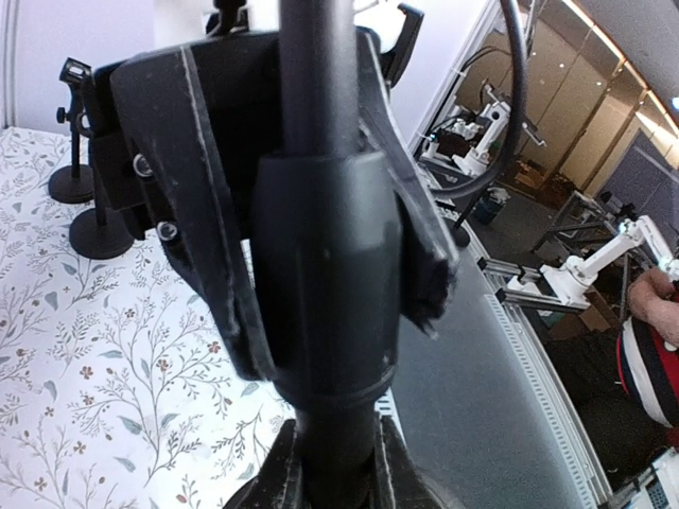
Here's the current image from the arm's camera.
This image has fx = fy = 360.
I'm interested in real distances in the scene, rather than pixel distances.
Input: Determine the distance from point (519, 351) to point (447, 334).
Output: Measured in 3D, the distance from point (519, 351) to point (447, 334) is 195 mm.
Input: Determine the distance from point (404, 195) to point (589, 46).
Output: Measured in 3D, the distance from point (404, 195) to point (589, 46) is 4925 mm.
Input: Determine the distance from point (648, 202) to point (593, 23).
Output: Measured in 3D, the distance from point (648, 202) to point (593, 23) is 2226 mm.
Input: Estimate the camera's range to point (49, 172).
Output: The z-distance from the camera to point (49, 172) is 535 mm.
